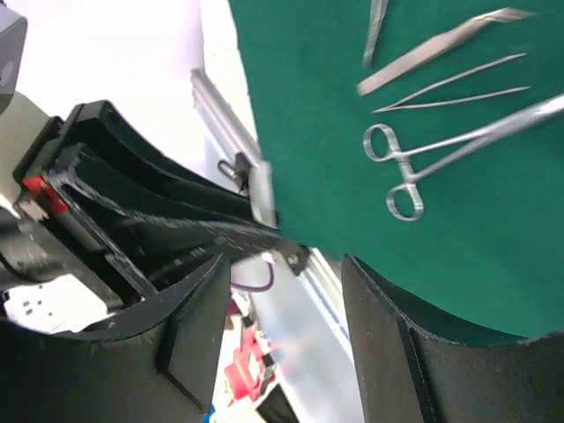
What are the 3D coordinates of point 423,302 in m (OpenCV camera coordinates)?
(0.035, 0.022, 0.090)

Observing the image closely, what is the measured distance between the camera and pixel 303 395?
0.736 m

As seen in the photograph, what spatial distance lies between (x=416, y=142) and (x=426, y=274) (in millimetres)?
104

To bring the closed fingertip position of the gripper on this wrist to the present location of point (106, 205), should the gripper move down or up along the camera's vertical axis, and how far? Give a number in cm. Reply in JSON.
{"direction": "up", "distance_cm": 2.3}

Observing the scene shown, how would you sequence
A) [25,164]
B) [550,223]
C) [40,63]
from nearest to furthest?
1. [25,164]
2. [550,223]
3. [40,63]

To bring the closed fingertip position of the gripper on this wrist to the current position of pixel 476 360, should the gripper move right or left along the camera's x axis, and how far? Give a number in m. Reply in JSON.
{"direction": "right", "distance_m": 0.026}

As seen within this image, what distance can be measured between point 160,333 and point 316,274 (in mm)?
398

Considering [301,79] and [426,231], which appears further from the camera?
[301,79]

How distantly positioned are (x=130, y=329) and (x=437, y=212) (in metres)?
0.214

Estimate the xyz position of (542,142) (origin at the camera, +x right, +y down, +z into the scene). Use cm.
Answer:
(11.9, -3.5, 16.1)

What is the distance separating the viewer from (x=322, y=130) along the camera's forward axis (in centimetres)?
31.8

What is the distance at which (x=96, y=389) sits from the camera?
0.051 meters

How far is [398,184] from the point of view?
256 mm

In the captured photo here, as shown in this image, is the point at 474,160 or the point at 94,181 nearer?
the point at 94,181

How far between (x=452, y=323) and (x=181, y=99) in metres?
0.663

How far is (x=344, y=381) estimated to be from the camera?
0.496m

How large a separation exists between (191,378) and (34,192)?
108 millimetres

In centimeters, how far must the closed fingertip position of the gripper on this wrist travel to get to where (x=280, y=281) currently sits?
44.7

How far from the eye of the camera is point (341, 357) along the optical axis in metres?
0.473

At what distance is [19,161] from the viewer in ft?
0.477

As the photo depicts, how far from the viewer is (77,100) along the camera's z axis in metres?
0.541

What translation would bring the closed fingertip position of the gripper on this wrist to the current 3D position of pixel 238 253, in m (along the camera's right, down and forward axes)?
(-0.029, 0.004, 0.058)

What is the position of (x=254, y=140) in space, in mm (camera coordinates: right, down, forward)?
(-48, -105, 478)

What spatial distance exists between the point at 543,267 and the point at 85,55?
23.55 inches

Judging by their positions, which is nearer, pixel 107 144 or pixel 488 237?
pixel 107 144

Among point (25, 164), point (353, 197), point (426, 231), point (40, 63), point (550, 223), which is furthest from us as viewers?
point (40, 63)

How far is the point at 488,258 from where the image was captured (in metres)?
0.211
